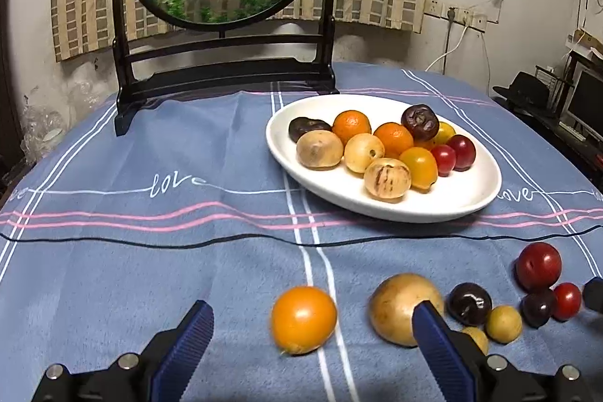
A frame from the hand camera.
[request] Filling the blank in 'the dark purple fruit located at 469,304 is to the ___ of the orange fruit located at 303,319', which word makes it true, left or right?
[reply] right
[request] If the large tan fruit located at 399,302 were packed so it is in the same image column as the orange fruit located at 303,319, would that mean pushing it right?
[reply] no
[request] To start with the leftmost of the two items in the image, which should the arm pick up, the small tan fruit located at 503,324 or the large tan fruit located at 399,302?
[reply] the large tan fruit
[request] To keep the small tan fruit located at 503,324 in view, which half of the photo should you cover, the right or left?
[reply] left
[request] Which way must the camera pan, right or left, for the dark purple fruit located at 469,304 to arrive at the middle of the frame?
[reply] right
